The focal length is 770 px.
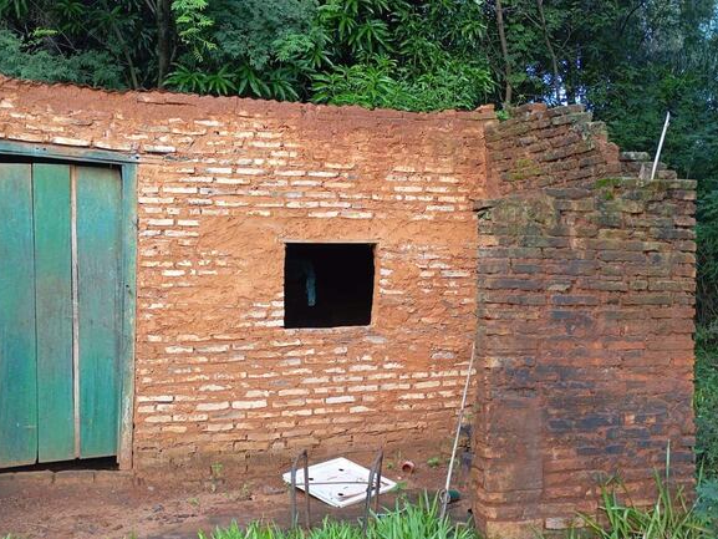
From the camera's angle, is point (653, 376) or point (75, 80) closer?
point (653, 376)

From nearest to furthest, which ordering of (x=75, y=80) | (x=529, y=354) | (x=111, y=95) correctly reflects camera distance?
(x=529, y=354) < (x=111, y=95) < (x=75, y=80)

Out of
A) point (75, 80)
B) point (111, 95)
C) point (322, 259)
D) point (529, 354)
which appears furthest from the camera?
point (322, 259)

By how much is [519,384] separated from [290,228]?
2.30 m

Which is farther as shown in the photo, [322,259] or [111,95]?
[322,259]

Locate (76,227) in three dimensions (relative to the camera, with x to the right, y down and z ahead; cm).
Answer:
(-196, -29, 534)

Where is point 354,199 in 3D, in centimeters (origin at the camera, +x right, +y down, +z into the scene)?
(-4, -53, 583)

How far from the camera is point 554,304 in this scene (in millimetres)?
4128

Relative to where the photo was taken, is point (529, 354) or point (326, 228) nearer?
point (529, 354)

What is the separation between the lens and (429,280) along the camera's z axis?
605 centimetres

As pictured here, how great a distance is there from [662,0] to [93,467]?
10.3 m

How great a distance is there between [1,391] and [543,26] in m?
7.24

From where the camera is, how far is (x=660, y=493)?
4269 millimetres

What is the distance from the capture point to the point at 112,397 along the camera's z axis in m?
5.46

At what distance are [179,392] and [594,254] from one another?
3.01m

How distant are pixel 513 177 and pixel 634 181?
165 cm

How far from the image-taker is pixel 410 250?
599 cm

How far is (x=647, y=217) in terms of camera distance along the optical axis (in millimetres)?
4301

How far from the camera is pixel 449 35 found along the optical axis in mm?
7946

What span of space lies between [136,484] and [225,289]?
1.50m

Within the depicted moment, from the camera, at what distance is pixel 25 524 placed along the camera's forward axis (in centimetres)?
471

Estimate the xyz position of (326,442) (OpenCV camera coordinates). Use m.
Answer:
(-0.25, 1.32, 5.84)

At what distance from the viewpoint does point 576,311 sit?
164 inches
